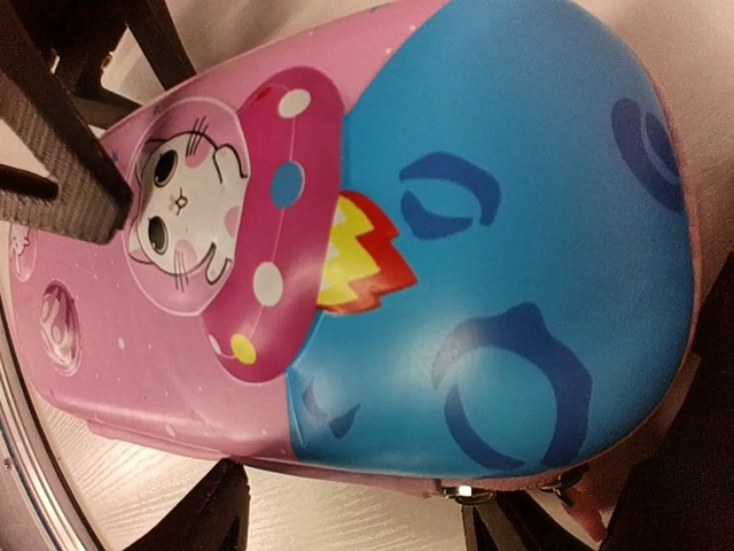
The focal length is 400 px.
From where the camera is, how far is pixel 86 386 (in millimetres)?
96

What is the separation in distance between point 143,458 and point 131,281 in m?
0.118

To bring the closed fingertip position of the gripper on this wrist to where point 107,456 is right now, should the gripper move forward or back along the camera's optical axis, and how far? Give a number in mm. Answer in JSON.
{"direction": "forward", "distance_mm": 70}

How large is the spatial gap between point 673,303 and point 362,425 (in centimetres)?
4.9

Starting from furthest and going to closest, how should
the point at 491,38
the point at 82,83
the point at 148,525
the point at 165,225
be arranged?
the point at 148,525, the point at 82,83, the point at 165,225, the point at 491,38

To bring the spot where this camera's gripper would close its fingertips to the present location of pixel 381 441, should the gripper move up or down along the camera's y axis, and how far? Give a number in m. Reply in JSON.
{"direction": "up", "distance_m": 0.026}

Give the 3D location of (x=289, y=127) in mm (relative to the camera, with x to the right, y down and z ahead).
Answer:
(-11, -24, 61)

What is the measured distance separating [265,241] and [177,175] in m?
0.028

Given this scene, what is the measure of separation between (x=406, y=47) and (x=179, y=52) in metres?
0.089

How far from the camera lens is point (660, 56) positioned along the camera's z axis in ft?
0.233

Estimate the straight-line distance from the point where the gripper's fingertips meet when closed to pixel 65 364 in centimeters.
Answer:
9.8

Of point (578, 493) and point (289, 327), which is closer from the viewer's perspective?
point (289, 327)

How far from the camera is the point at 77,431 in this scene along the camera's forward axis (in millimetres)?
175

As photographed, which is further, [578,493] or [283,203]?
[578,493]

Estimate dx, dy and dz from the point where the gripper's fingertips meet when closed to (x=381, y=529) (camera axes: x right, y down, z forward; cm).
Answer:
(0.5, 2.9, 1.3)

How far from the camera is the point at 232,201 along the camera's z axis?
0.214 feet

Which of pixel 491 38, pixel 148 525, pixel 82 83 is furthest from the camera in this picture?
pixel 148 525

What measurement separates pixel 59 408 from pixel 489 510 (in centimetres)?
14.3

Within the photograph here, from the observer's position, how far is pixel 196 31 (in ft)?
0.418

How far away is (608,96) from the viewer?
0.144 ft

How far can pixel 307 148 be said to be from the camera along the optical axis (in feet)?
0.194

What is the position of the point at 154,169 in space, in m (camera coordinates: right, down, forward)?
(-0.044, -0.023, 0.076)

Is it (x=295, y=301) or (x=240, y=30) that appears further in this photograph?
(x=240, y=30)

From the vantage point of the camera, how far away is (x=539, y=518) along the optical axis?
0.062m

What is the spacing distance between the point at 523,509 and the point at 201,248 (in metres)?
0.082

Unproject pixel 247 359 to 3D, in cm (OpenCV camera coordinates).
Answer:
(-2.0, 1.5, 6.6)

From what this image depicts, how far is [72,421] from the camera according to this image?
0.177 metres
